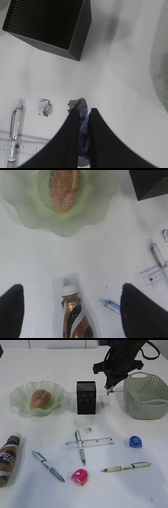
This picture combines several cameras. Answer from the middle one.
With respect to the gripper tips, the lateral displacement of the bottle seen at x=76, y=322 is 0.010 m right.
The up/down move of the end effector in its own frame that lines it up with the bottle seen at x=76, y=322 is 0.176 m down.
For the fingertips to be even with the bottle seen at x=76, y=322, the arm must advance 0.174 m.
